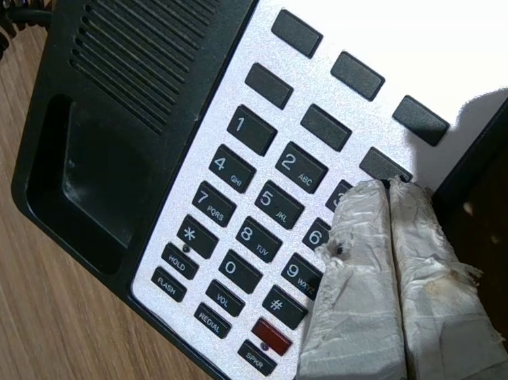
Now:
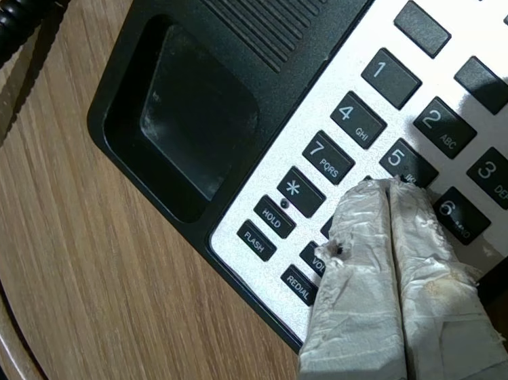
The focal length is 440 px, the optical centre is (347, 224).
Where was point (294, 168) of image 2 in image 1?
[188, 216]
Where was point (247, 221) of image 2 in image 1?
[158, 267]
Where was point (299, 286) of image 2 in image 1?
[210, 321]
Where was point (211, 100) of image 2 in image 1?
[115, 163]
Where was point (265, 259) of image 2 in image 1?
[178, 300]
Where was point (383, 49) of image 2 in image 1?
[241, 106]
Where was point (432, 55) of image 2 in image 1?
[281, 107]
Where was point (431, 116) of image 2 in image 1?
[287, 160]
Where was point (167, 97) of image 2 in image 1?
[81, 163]
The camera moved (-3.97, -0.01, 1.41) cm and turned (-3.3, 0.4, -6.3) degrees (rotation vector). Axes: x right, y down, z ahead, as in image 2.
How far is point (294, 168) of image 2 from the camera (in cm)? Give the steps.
In image 1: (188, 216)
Lens distortion: small
Corrected for the turn = (188, 216) rotated by (3.3, -0.4, 6.3) degrees = (187, 173)
Disparity in x = 187 − 294 = -107 px
Pixels from centre = 187 − 347 = -160 px
Depth = (focal length × move right − pixels from centre × move ahead) / disparity = (440 × (-3.97) − (-160) × 1.41) / (-107) = (-1746.8 − (-225.6)) / (-107) = -1521.2 / (-107) = 14.2 cm
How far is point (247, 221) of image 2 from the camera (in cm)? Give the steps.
In image 1: (158, 267)
Lens distortion: small
Corrected for the turn = (158, 267) rotated by (3.3, -0.4, 6.3) degrees = (153, 221)
Disparity in x = 153 − 247 = -94 px
Pixels from centre = 153 − 347 = -194 px
Depth = (focal length × move right − pixels from centre × move ahead) / disparity = (440 × (-3.97) − (-194) × 1.41) / (-94) = (-1746.8 − (-273.54)) / (-94) = -1473.26 / (-94) = 15.7 cm
